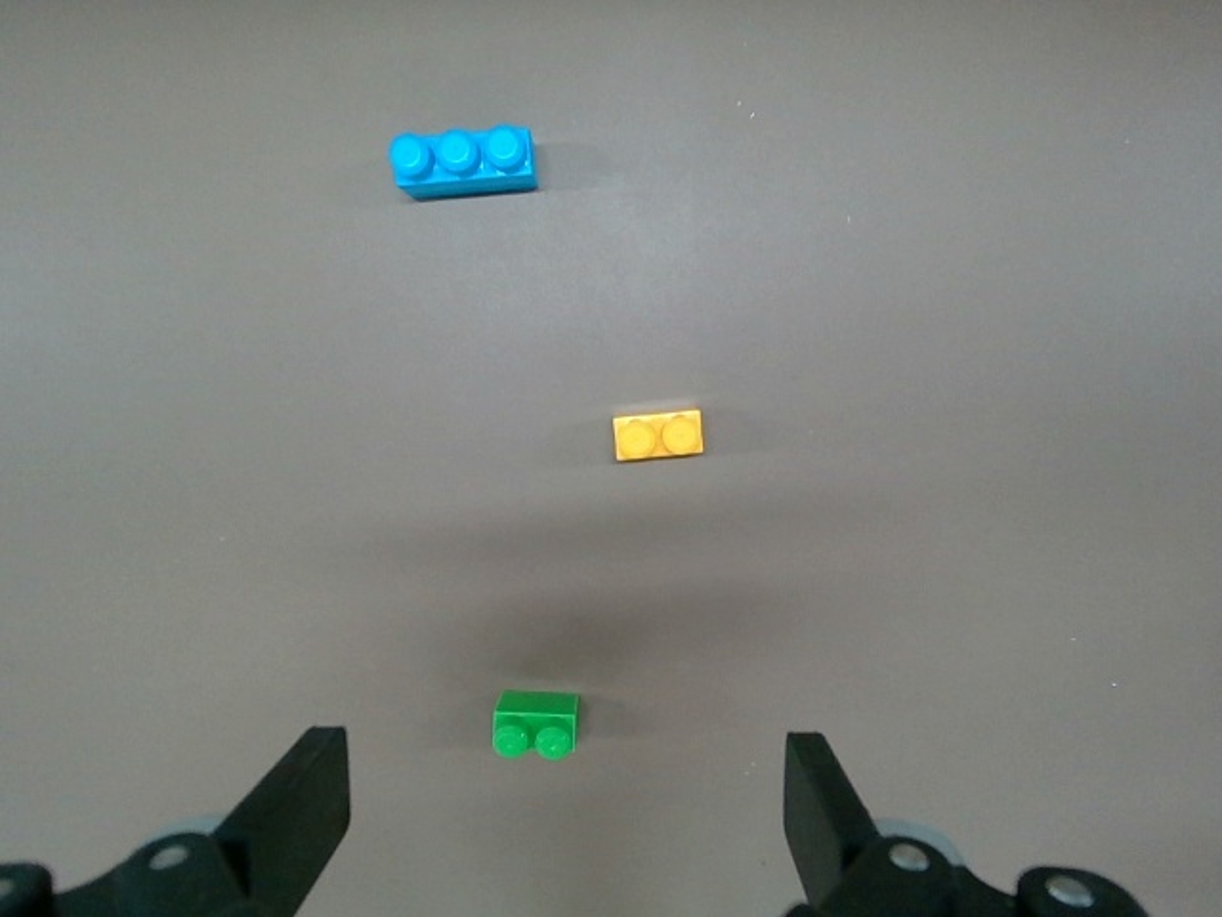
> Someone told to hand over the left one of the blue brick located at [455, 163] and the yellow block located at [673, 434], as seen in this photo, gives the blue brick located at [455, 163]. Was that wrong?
no
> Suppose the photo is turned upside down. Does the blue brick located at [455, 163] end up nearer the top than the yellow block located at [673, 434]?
no
